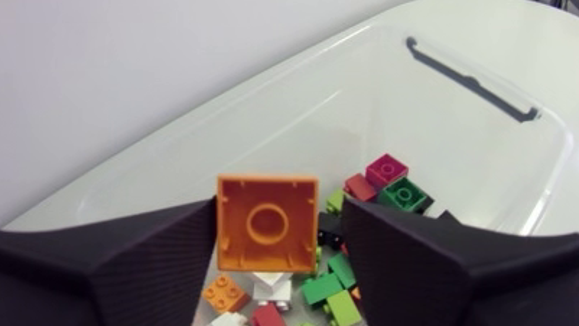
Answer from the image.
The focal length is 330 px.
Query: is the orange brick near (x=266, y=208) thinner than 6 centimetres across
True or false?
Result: True.
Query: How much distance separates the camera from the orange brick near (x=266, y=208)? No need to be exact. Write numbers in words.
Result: Ten centimetres.
